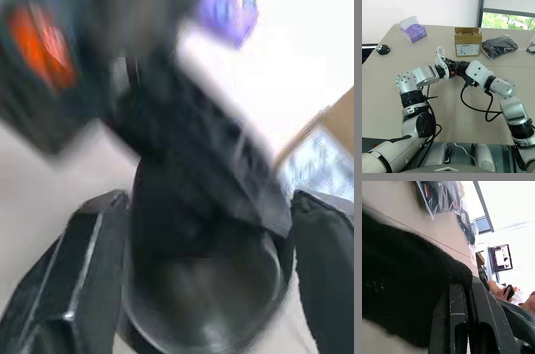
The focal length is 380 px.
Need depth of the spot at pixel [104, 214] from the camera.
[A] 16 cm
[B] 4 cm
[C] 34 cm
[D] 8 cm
[D] 8 cm

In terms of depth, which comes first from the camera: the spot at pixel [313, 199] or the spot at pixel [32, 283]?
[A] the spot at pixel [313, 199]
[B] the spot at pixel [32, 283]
[B] the spot at pixel [32, 283]

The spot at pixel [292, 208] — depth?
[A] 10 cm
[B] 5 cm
[A] 10 cm

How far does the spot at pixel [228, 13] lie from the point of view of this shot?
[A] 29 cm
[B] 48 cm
[B] 48 cm

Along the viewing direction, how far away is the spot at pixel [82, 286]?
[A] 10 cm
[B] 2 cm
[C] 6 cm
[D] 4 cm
[C] 6 cm

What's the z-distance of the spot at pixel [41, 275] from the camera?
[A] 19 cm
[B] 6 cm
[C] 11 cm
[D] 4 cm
[B] 6 cm

